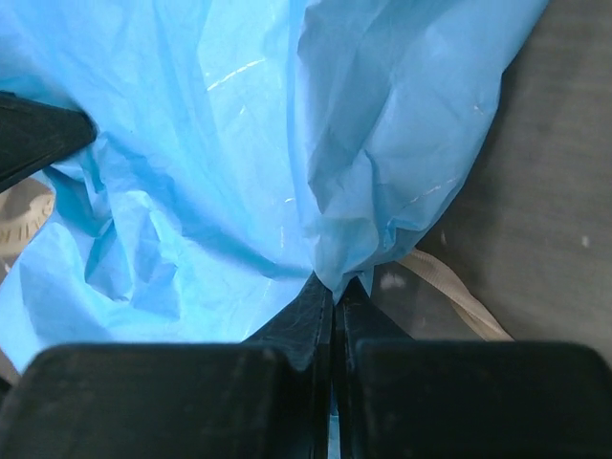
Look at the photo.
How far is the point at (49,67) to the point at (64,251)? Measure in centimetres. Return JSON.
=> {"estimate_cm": 7.9}
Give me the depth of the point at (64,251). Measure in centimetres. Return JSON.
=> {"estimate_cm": 19.3}
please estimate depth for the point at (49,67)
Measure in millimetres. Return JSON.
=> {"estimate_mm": 186}
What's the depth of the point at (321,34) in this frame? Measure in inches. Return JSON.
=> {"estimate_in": 4.8}
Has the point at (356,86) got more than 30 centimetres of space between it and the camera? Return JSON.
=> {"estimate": false}
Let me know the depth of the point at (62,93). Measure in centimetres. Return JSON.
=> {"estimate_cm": 18.9}
